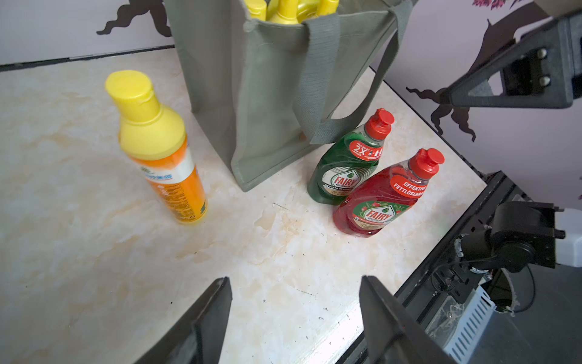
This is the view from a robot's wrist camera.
### I'm checking: the spot at 383,277 further than 70 cm from the camera? Answer yes or no.
No.

### the depth at the spot at 328,343, in centimetres? Tell me briefly.
Looks like 29.9 cm.

### Identify the one closer to the camera: the spot at 356,288 or the spot at 130,54. Answer in a sentence.
The spot at 356,288 is closest.

### Are the camera and the spot at 346,310 more than 70 cm apart? Answer yes or no.
No.

### How much distance separates the camera from the spot at 107,256, in centimetres? Answer in a sentence.
The spot at 107,256 sits about 28.6 cm away.

